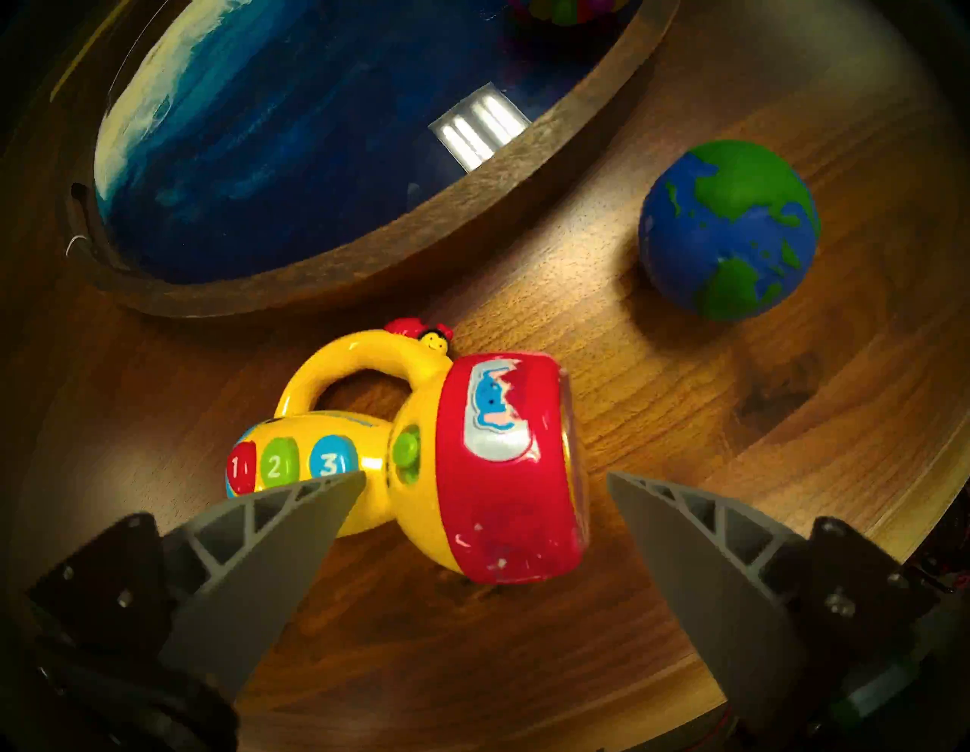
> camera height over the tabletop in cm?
17.1
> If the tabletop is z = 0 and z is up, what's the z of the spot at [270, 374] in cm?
0.0
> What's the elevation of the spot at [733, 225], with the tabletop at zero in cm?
6.1
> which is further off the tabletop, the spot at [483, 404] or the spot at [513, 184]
spot at [483, 404]
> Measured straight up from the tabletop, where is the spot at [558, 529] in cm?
7.3
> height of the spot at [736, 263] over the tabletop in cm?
5.7
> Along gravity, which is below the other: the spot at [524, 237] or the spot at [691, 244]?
spot at [524, 237]
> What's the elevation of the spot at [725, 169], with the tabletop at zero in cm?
6.0
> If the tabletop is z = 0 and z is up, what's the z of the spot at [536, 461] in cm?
7.7
